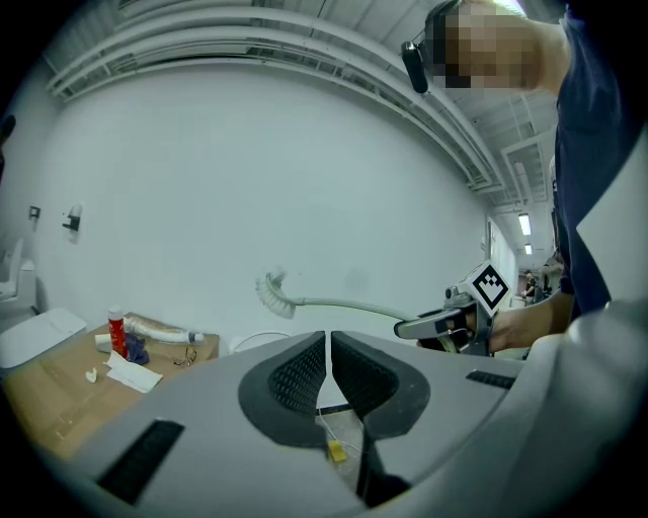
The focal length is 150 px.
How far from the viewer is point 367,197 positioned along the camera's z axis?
942 millimetres

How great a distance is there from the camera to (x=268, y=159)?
73.4 centimetres

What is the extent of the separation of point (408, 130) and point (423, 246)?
116.9cm

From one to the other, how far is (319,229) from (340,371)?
0.785 meters

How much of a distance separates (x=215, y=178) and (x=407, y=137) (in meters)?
1.605

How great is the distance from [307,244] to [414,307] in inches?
38.60

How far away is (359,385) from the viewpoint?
0.228 feet

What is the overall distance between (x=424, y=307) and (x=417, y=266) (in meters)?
0.375

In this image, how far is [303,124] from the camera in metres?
0.792

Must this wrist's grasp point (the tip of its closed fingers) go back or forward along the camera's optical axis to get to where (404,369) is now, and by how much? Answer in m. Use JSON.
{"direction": "back", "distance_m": 0.058}

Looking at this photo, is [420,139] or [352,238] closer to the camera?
[352,238]

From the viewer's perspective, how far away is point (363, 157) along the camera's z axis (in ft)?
3.088

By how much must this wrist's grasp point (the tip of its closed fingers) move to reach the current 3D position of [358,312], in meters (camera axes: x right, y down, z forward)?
(0.205, 0.292, 0.809)

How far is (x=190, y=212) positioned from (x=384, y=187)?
1.193 meters

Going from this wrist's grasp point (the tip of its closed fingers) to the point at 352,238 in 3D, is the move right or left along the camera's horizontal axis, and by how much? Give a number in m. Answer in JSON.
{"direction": "right", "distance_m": 0.159}

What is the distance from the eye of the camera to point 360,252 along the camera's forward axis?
0.923 meters

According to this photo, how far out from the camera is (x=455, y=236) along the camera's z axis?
1.336m

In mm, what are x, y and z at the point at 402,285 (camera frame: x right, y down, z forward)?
(568, 209, 1043)

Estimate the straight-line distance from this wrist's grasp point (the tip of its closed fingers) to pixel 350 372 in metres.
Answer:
0.037

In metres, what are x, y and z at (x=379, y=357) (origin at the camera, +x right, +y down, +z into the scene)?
(0.026, 0.048, 0.064)

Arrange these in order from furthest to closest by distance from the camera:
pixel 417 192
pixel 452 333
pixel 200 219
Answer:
pixel 417 192 > pixel 200 219 > pixel 452 333

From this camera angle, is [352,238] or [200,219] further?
[352,238]

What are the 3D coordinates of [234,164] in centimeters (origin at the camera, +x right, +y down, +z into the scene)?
(-48.4, -49.9, 67.2)

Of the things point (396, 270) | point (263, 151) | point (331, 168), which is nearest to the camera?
point (263, 151)

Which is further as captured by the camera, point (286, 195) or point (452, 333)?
point (286, 195)

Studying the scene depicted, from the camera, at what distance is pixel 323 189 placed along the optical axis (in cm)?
84.2

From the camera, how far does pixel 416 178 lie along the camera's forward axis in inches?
44.25
